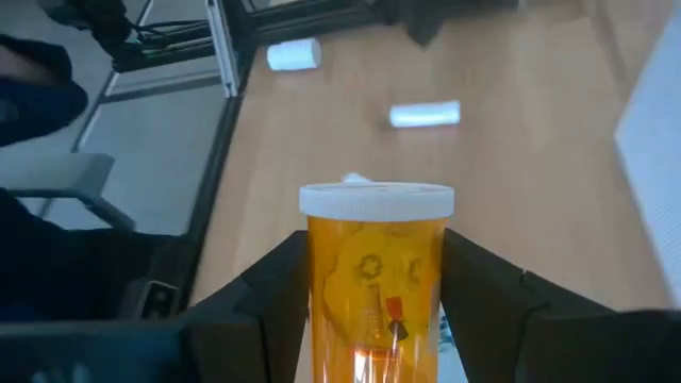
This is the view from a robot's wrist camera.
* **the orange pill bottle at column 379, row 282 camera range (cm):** 8.8
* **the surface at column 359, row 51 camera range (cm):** 48.9
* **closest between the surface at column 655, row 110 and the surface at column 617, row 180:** surface at column 655, row 110
